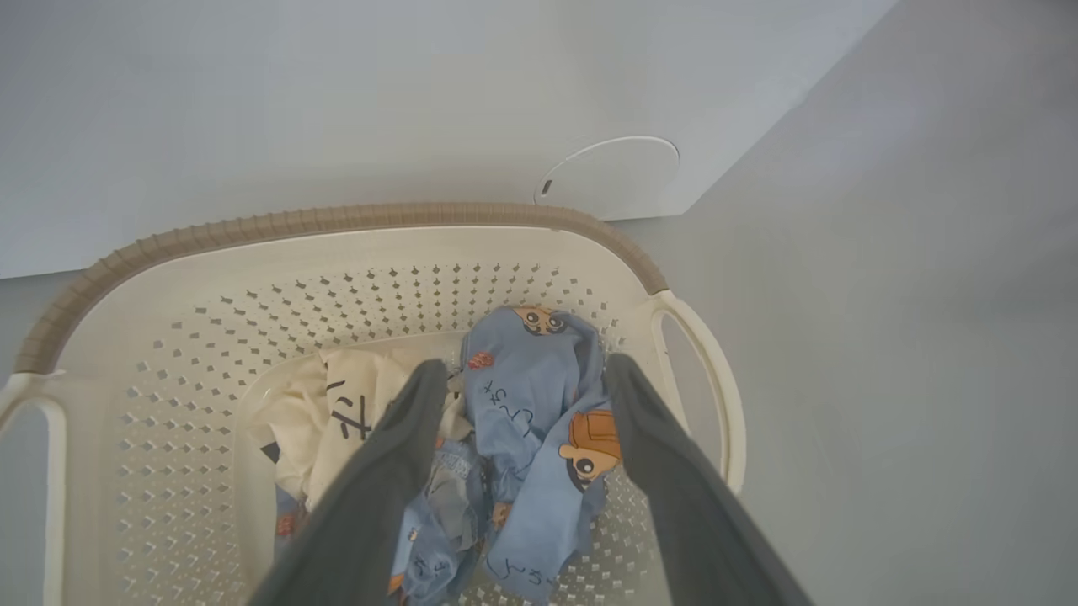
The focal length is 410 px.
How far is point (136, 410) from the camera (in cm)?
18.8
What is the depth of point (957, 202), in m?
0.533
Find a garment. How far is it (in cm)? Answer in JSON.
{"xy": [536, 402], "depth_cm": 22.1}
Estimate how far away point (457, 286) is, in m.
0.267
